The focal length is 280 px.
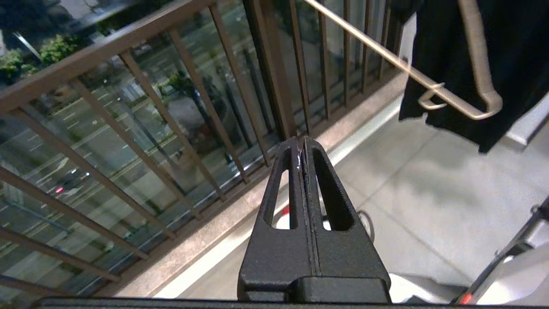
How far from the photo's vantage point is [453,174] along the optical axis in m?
1.382

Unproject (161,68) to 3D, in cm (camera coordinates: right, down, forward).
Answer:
(-32.1, -24.9, 77.9)

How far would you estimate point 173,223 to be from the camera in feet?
3.861

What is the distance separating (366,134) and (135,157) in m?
1.143

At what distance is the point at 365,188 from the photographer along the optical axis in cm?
142.3

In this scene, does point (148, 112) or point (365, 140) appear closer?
point (148, 112)

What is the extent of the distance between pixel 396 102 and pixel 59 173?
61.12 inches

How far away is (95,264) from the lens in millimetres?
1038

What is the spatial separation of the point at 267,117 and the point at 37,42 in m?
0.749

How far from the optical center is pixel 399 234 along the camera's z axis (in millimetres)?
1270

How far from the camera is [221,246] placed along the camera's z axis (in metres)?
1.285

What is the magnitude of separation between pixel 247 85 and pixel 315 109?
42.3 cm

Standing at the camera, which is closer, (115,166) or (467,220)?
(115,166)

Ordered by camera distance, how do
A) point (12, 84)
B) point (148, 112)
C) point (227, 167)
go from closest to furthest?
point (12, 84) < point (148, 112) < point (227, 167)

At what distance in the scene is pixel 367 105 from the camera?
59.78 inches

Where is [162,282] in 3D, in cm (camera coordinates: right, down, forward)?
(-47.4, 52.0, 116.0)

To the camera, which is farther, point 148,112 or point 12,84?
point 148,112

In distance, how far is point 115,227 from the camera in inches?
39.36

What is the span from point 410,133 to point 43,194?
1.617 m

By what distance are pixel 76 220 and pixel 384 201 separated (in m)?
1.265

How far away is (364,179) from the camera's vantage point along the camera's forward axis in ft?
4.760

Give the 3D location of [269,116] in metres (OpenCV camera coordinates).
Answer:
(-0.029, -0.172, 1.169)

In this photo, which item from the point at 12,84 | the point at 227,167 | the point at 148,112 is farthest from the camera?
the point at 227,167
